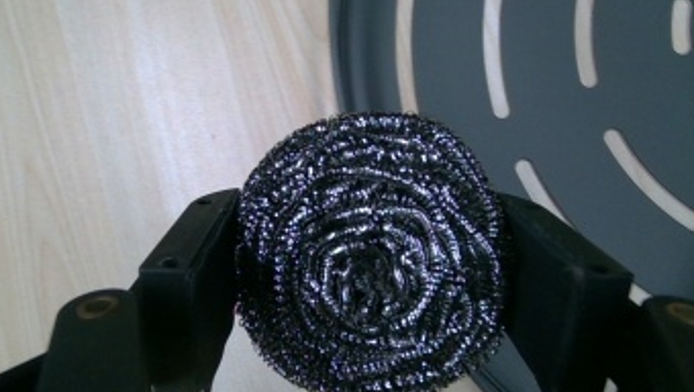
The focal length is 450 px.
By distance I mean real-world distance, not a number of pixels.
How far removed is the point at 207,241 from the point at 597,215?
7.47 inches

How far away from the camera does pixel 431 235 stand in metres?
0.069

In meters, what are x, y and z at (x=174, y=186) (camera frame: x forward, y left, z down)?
(0.216, 0.086, -0.005)

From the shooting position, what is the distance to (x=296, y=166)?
0.239 ft

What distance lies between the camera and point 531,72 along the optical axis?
0.681 feet

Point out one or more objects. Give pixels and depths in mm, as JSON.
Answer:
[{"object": "bare table", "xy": [70, 96], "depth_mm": 218}, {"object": "steel scourer", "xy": [370, 262], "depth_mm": 69}, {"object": "dark slotted corner tray", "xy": [539, 66], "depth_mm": 207}]

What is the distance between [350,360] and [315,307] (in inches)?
0.40

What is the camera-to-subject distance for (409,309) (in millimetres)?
69

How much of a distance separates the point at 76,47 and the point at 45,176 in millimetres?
68

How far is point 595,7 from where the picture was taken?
206 mm

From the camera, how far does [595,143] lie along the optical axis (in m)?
0.206

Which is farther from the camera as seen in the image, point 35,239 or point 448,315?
point 35,239

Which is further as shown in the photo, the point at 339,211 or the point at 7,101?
the point at 7,101

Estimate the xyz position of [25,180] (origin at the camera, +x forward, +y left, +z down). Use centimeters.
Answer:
(21.8, 16.7, -0.8)

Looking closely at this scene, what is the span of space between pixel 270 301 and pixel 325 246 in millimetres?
13

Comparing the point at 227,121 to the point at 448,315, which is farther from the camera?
the point at 227,121

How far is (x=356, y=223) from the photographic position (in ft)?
0.227

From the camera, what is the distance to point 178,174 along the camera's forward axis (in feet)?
0.707
